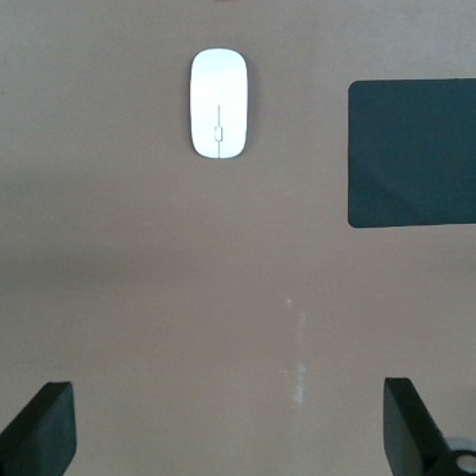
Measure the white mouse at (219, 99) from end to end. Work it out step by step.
True size ≈ 11.4 cm
Edge pixels: (219, 49), (219, 158)
Apparent size = 158 − 49 = 109 px
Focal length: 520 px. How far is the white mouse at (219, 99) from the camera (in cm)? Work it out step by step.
Distance = focal length × true size / apparent size = 520 × 11.4 / 109 = 54.4 cm
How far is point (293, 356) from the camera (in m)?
0.627
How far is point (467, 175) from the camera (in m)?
0.592
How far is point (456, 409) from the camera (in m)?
0.657
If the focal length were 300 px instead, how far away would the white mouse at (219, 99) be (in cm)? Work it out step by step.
Distance = focal length × true size / apparent size = 300 × 11.4 / 109 = 31.4 cm
